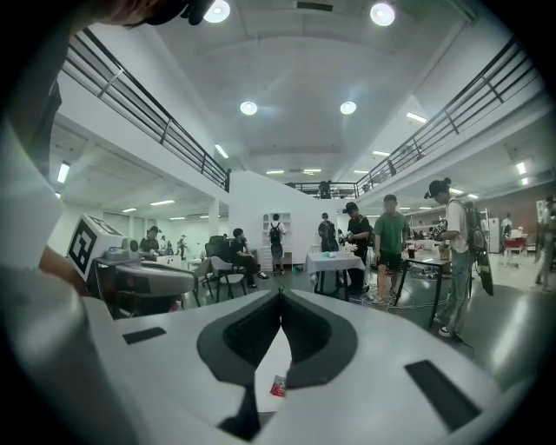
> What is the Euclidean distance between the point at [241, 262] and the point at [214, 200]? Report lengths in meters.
2.574 meters.
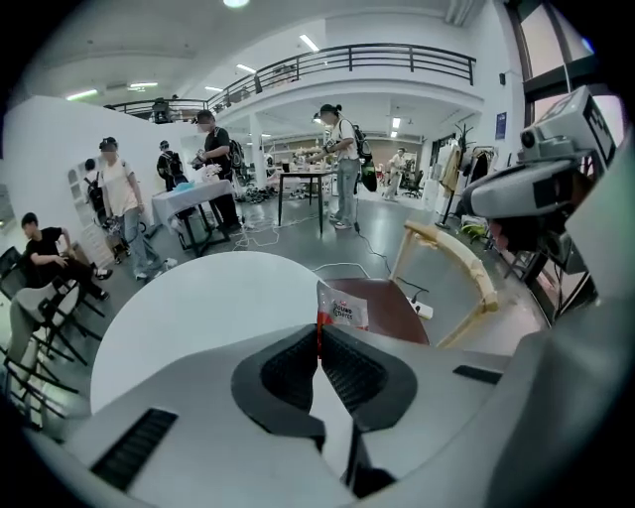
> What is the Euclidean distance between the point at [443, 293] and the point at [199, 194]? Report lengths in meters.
2.539 meters.
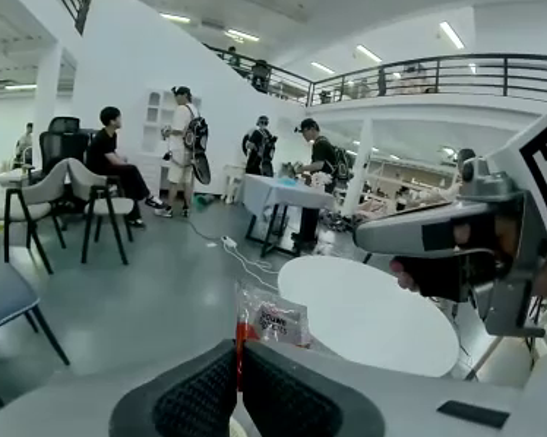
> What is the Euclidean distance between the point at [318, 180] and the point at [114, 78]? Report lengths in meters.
4.046 meters.
